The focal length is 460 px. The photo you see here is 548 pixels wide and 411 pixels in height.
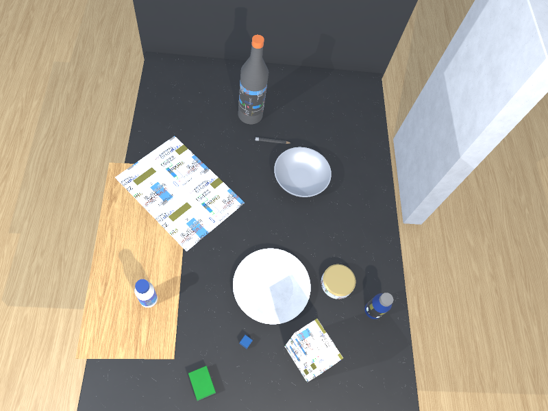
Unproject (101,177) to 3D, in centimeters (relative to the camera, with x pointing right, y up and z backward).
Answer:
(-86.6, 13.9, -231.9)

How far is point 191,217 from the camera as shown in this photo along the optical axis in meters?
1.244

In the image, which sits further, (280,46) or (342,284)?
(280,46)

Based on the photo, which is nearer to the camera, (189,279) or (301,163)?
(189,279)

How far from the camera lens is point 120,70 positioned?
263.6 cm

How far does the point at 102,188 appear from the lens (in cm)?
229.5

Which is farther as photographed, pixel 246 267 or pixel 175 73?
pixel 175 73

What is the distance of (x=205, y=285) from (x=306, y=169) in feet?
1.464

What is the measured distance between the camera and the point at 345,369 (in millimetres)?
1113

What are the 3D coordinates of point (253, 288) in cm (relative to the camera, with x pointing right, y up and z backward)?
(-5.1, -20.9, -117.4)

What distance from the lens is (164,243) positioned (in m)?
1.203

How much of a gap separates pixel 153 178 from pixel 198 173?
0.125m

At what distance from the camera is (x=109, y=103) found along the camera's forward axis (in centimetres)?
252.7

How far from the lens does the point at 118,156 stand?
7.822 feet

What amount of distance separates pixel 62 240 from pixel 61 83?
0.946 metres

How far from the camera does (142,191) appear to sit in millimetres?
1262

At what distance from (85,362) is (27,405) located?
0.254 m
